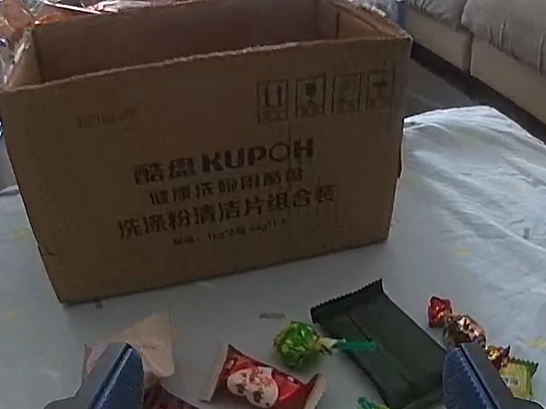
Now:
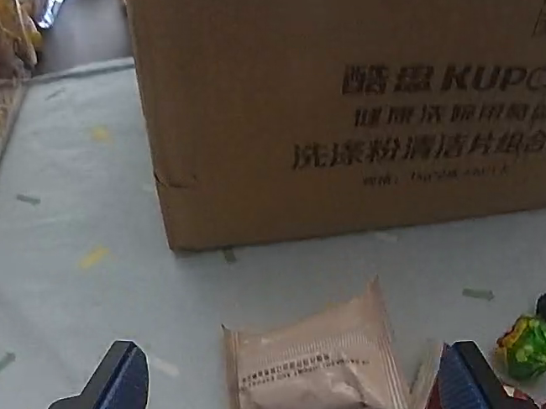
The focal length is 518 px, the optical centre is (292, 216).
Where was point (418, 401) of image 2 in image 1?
[210, 382]
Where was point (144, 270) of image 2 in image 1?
[43, 317]
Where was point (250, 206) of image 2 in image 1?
[103, 266]
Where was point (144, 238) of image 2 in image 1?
[45, 298]
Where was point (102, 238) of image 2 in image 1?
[19, 300]
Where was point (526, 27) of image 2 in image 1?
[251, 119]
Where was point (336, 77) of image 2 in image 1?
[130, 175]
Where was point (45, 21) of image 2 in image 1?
out of view
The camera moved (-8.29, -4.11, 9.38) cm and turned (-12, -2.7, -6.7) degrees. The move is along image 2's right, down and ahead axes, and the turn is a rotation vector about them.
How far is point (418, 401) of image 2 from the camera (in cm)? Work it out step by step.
In image 1: (210, 382)
Lens distortion: too large to triangulate
Depth by eye ≈ 18.0 cm
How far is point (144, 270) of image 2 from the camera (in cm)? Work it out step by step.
In image 1: (43, 317)
Lens distortion: too large to triangulate
Depth by eye ≈ 21.8 cm
